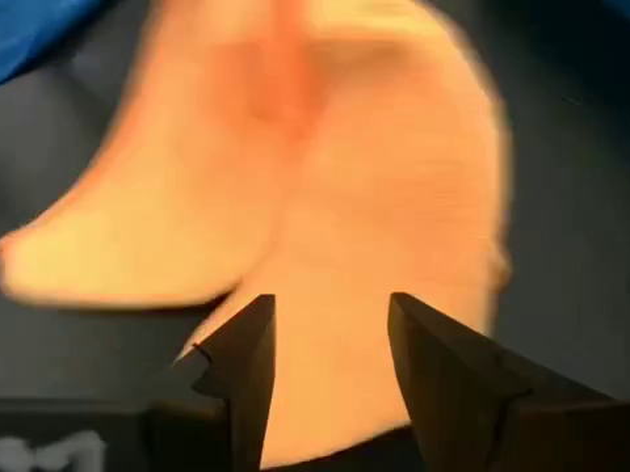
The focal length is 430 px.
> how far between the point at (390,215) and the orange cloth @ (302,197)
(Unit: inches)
1.8 in
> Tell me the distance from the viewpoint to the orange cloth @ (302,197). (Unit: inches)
8.3 in
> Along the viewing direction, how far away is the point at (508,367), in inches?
2.7 in
